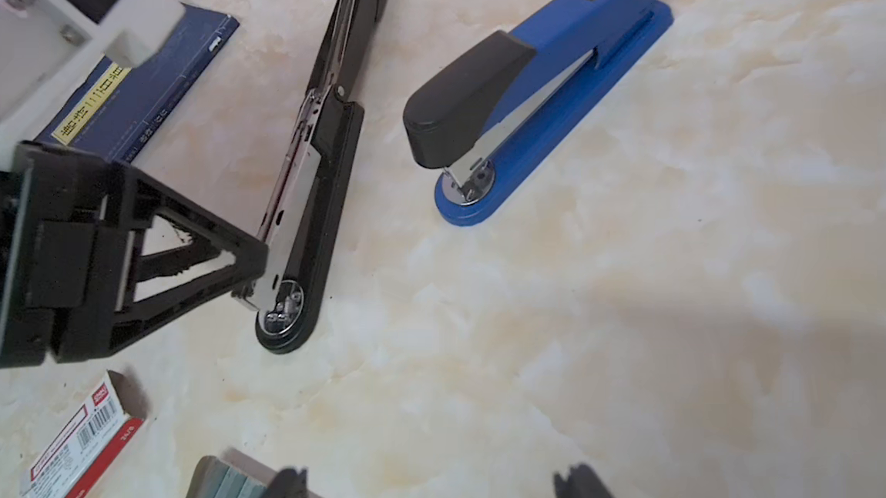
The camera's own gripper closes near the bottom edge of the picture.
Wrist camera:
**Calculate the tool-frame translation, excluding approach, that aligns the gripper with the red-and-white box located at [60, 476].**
Go 19.8 centimeters left and 16.5 centimeters down.

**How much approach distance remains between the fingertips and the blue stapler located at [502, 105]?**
16.2 centimeters or so.

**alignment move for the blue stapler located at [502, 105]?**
Approximately 3.6 centimeters right and 1.9 centimeters up.

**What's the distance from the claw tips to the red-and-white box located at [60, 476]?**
28.8 centimeters from the fingertips.

